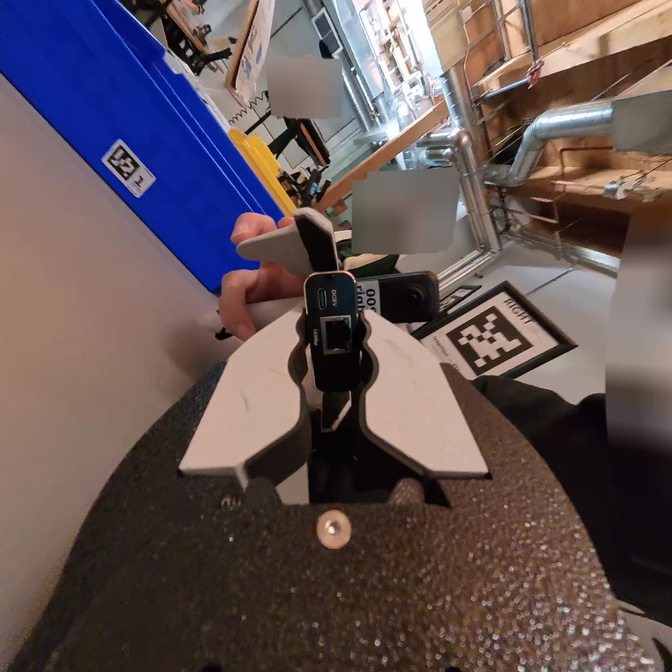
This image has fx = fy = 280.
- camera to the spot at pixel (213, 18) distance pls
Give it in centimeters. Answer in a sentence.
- The estimated depth of the spot at pixel (213, 18) from the camera is 469.8 centimeters.
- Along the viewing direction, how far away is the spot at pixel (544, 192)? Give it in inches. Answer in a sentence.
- The spot at pixel (544, 192) appears at a camera distance of 120.0 inches.
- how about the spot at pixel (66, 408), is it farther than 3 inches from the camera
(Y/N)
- Y
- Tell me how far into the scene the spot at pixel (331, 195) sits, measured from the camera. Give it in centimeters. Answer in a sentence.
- Relative to the camera, the spot at pixel (331, 195) sits at a depth of 372.3 centimeters.
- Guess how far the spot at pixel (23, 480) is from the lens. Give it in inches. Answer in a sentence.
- Relative to the camera, the spot at pixel (23, 480) sits at a depth of 4.7 inches.
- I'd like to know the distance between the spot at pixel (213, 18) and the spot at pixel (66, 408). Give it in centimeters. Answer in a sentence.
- The actual distance between the spot at pixel (213, 18) and the spot at pixel (66, 408) is close to 726.7 centimeters.
